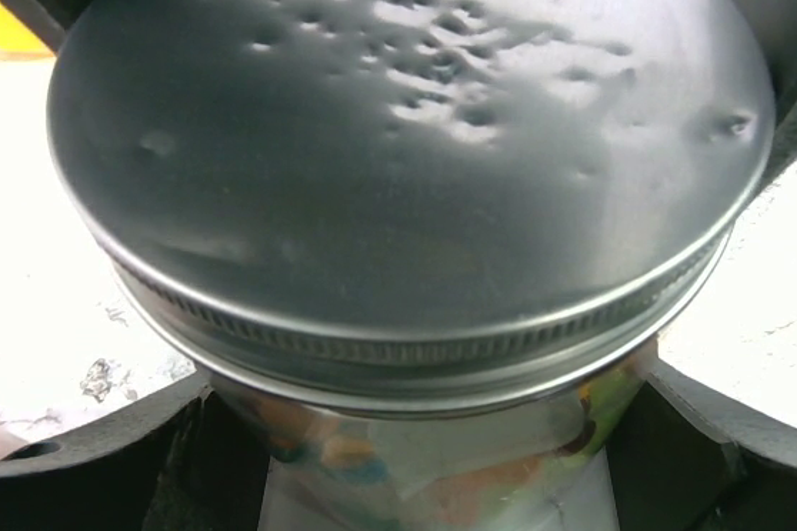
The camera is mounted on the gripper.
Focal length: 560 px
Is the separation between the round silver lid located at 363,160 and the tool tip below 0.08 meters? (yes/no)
No
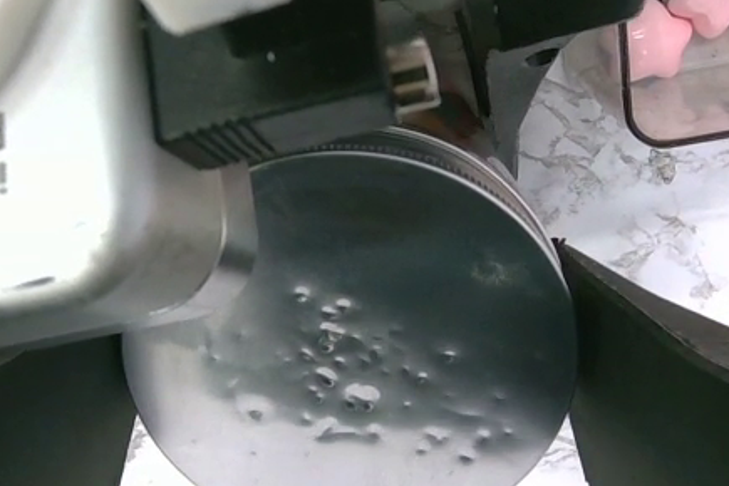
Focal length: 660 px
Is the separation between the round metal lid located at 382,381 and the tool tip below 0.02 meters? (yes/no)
No
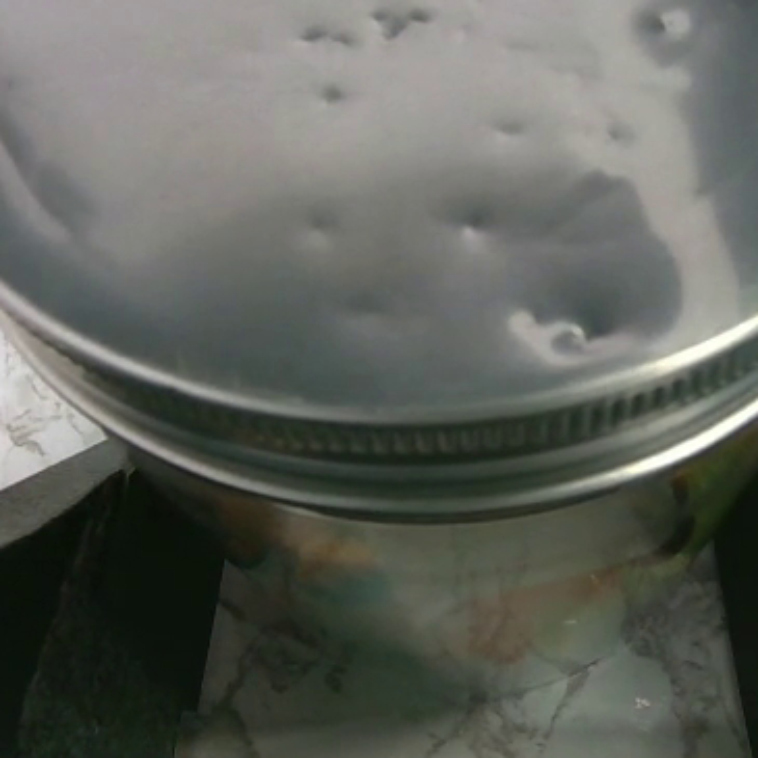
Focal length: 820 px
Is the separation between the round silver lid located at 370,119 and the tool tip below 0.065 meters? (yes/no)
No
